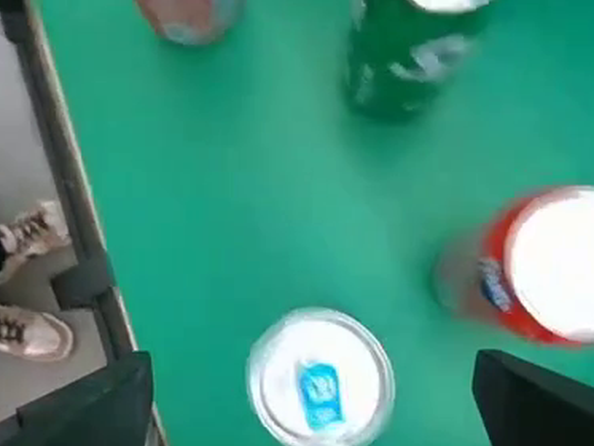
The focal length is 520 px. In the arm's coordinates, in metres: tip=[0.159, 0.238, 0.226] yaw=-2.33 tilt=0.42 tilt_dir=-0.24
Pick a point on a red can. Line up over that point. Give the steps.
Red can: at (190, 18)
Spot straight below the gripper: (339, 331)
Error right in the picture ≈ -0.092 m
Error up in the picture ≈ 0.173 m
Picture right, in the arm's axes = (cos(yaw), sin(yaw)) = (cos(-2.33), sin(-2.33)) = (-0.688, -0.725)
Picture up, in the arm's axes = (-sin(yaw), cos(yaw)) = (0.725, -0.688)
Move = error right × picture right + error up × picture up = -0.092 × (-0.688, -0.725) + 0.173 × (0.725, -0.688) = (0.189, -0.052) m
New position = tip + move = (0.159, 0.238) + (0.189, -0.052) = (0.348, 0.186) m
Length of the move = √(0.189² + (-0.052)²) = 0.196 m
Lined up already (within 0.02 m)? 0.196 ≥ 0.02, so no
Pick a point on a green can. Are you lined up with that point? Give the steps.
Green can: at (413, 34)
Spot straight below the gripper: (339, 331)
Error right in the picture ≈ 0.029 m
Error up in the picture ≈ 0.125 m
Picture right, in the arm's axes = (cos(yaw), sin(yaw)) = (cos(-2.33), sin(-2.33)) = (-0.688, -0.725)
Picture up, in the arm's axes = (-sin(yaw), cos(yaw)) = (0.725, -0.688)
Move = error right × picture right + error up × picture up = 0.029 × (-0.688, -0.725) + 0.125 × (0.725, -0.688) = (0.071, -0.107) m
New position = tip + move = (0.159, 0.238) + (0.071, -0.107) = (0.230, 0.131) m
Length of the move = √(0.071² + (-0.107)²) = 0.128 m
Lined up (within 0.02 m)? 0.128 ≥ 0.02, so no
